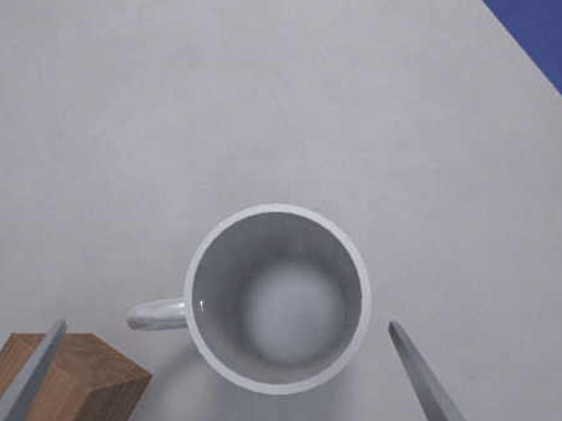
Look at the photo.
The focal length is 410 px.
proximity winner the block at column 61, row 410 vs the mug at column 270, row 300	the block
proximity winner pixel column 23, row 37 vs pixel column 464, row 304	pixel column 464, row 304
proximity winner pixel column 332, row 15 vs pixel column 543, row 170	pixel column 543, row 170
